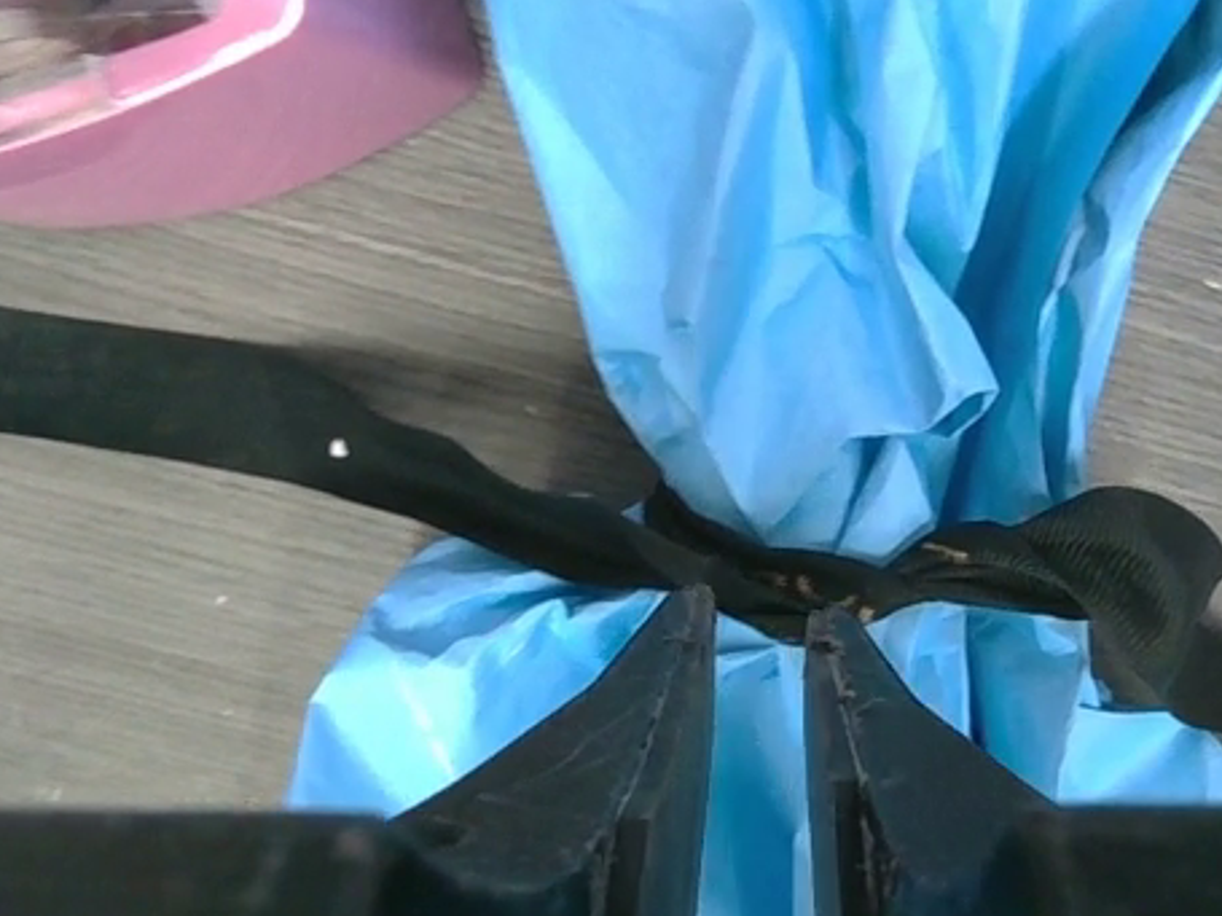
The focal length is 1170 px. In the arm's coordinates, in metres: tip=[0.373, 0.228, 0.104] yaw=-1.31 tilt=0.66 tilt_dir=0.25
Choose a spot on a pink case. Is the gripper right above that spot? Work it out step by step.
Pink case: pixel (323, 65)
Spot straight below the gripper: (755, 587)
Offset right in the image ≈ -0.062 m
Offset up in the image ≈ 0.073 m
Image right, in the arm's axes = (cos(yaw), sin(yaw)) = (cos(-1.31), sin(-1.31)) = (0.258, -0.966)
Image up, in the arm's axes = (-sin(yaw), cos(yaw)) = (0.966, 0.258)
Move = offset right * image right + offset up * image up = -0.062 * (0.258, -0.966) + 0.073 * (0.966, 0.258) = (0.055, 0.079) m
New position = tip + move = (0.373, 0.228) + (0.055, 0.079) = (0.428, 0.307) m
Length of the move = sqrt(0.055^2 + 0.079^2) = 0.096 m
Lined up (within 0.02 m)? 0.096 >= 0.02, so no
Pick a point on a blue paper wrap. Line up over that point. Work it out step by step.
Blue paper wrap: pixel (868, 52)
Spot straight below the gripper: (755, 587)
Offset right in the image ≈ 0.015 m
Offset up in the image ≈ 0.071 m
Image right, in the arm's axes = (cos(yaw), sin(yaw)) = (cos(-1.31), sin(-1.31)) = (0.258, -0.966)
Image up, in the arm's axes = (-sin(yaw), cos(yaw)) = (0.966, 0.258)
Move = offset right * image right + offset up * image up = 0.015 * (0.258, -0.966) + 0.071 * (0.966, 0.258) = (0.072, 0.004) m
New position = tip + move = (0.373, 0.228) + (0.072, 0.004) = (0.445, 0.232) m
Length of the move = sqrt(0.072^2 + 0.004^2) = 0.072 m
Lined up to begin with (within 0.02 m)? 0.072 >= 0.02, so no
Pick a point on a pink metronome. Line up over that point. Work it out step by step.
Pink metronome: pixel (30, 33)
Spot straight below the gripper: (755, 587)
Offset right in the image ≈ -0.093 m
Offset up in the image ≈ 0.074 m
Image right, in the arm's axes = (cos(yaw), sin(yaw)) = (cos(-1.31), sin(-1.31)) = (0.258, -0.966)
Image up, in the arm's axes = (-sin(yaw), cos(yaw)) = (0.966, 0.258)
Move = offset right * image right + offset up * image up = -0.093 * (0.258, -0.966) + 0.074 * (0.966, 0.258) = (0.047, 0.109) m
New position = tip + move = (0.373, 0.228) + (0.047, 0.109) = (0.420, 0.337) m
Length of the move = sqrt(0.047^2 + 0.109^2) = 0.119 m
Lined up to begin with (within 0.02 m)? 0.119 >= 0.02, so no
